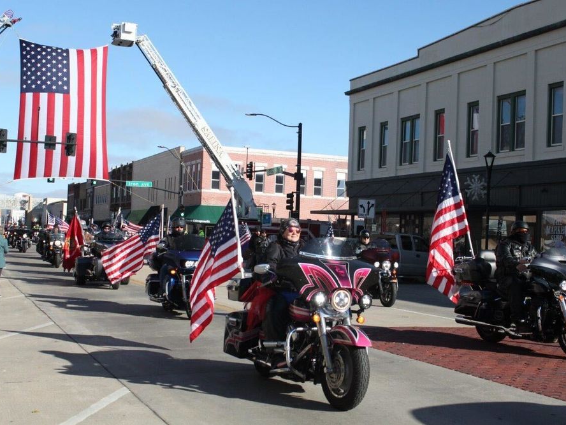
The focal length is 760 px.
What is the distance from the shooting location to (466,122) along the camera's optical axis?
34.7 meters

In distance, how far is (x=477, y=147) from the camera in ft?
112

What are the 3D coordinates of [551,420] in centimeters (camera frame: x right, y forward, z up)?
(231, 648, -179)

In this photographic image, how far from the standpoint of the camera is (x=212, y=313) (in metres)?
8.85

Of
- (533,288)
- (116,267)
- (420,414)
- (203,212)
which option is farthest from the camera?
(203,212)

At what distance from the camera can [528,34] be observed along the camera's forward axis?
3098cm

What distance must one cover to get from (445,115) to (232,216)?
92.7 feet

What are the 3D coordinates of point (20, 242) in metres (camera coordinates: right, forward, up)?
(-16.66, 48.02, -1.88)

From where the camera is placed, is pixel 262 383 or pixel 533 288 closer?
pixel 262 383

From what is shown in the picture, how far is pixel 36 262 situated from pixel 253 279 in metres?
29.0

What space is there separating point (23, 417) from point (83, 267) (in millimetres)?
15672

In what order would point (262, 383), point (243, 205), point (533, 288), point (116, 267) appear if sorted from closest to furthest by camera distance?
point (262, 383), point (533, 288), point (116, 267), point (243, 205)

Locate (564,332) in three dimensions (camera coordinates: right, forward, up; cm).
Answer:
(369, 988, -157)

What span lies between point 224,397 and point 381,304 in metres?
11.4

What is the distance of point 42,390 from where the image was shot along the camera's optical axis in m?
7.35

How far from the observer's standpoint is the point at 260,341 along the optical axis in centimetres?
760

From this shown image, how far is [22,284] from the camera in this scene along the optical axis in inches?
829

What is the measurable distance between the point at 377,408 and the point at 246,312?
1847 millimetres

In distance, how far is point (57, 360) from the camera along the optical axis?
9054mm

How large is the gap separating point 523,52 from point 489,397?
26.9 meters

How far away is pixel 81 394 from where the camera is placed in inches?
284

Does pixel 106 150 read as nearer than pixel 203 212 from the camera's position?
Yes

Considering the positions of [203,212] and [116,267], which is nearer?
[116,267]
